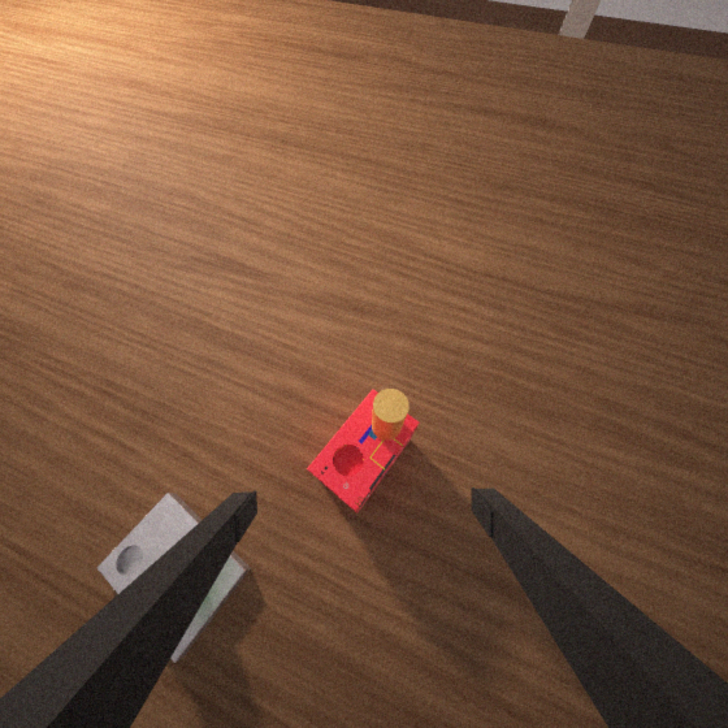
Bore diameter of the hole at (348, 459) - 1.9 cm
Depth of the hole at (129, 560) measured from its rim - 0.5 cm
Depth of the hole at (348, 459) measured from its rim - 0.6 cm
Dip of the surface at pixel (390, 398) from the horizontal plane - 0°
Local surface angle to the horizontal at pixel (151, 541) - 0°
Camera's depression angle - 63°
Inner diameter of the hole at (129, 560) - 1.6 cm
